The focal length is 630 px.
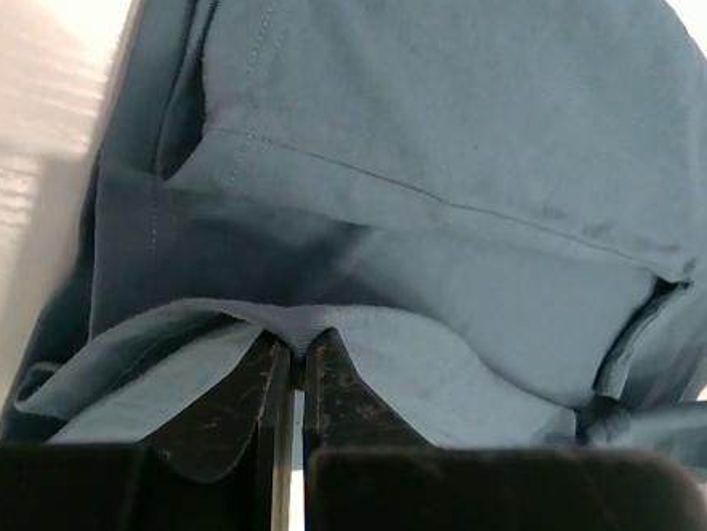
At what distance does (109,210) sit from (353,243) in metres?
0.10

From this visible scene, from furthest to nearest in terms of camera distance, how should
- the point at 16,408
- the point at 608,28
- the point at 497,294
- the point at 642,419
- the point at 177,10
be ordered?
the point at 642,419 > the point at 497,294 > the point at 608,28 > the point at 16,408 > the point at 177,10

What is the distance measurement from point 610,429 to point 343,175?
1.125ft

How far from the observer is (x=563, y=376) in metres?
0.42

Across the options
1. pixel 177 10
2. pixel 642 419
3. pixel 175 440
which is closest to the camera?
pixel 175 440

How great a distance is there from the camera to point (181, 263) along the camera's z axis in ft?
0.66

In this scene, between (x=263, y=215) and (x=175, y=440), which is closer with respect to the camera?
(x=175, y=440)

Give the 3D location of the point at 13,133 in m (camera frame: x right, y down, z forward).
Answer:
(-0.085, -0.033, 0.153)

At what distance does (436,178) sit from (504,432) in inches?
7.40

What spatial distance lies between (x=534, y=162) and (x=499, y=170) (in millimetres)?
23

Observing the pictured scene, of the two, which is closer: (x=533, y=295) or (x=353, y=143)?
(x=353, y=143)

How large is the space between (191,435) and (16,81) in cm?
11.3

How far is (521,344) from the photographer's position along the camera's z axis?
1.199ft

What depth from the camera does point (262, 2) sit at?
0.17 meters

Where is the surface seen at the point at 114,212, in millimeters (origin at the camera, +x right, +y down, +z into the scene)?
(-69, -15, 177)

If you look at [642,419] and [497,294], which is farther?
[642,419]

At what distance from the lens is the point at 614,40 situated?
0.28m

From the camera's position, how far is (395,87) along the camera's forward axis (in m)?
0.21

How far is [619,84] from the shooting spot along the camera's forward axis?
0.29 meters

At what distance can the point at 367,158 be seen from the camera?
22.0cm

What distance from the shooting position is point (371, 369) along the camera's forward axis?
0.24 m

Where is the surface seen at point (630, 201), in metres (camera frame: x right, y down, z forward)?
(0.155, -0.036, 0.356)

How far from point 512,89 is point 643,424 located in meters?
0.32
